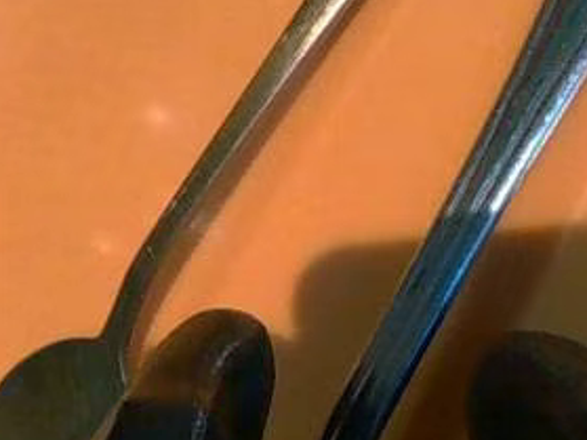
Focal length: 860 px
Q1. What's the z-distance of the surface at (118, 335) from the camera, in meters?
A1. Approx. 0.133 meters.

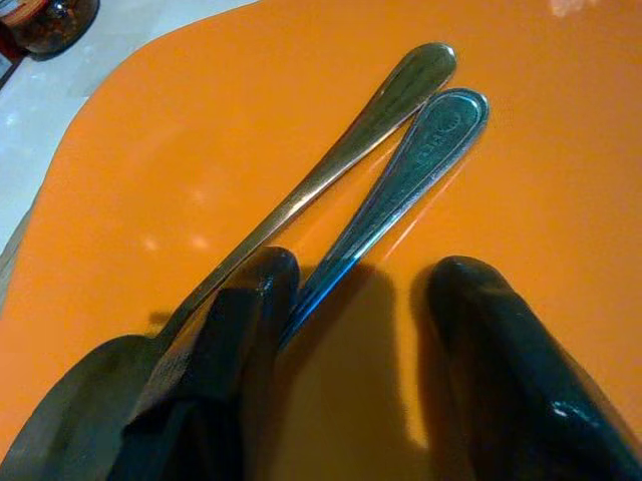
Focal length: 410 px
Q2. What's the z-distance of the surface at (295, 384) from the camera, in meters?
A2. Approx. 0.102 meters.

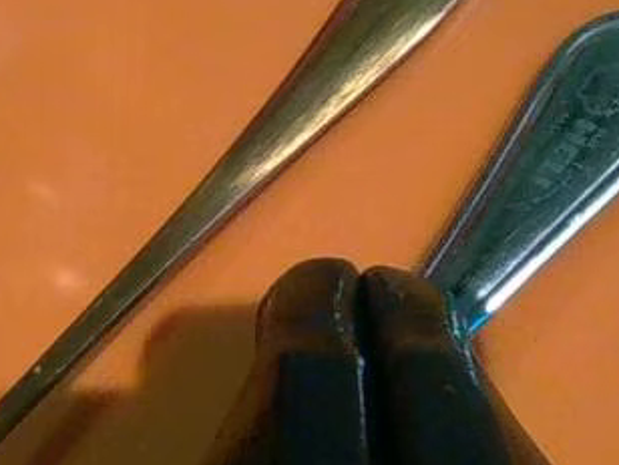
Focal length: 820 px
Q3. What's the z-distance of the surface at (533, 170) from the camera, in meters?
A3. Approx. 0.114 meters.

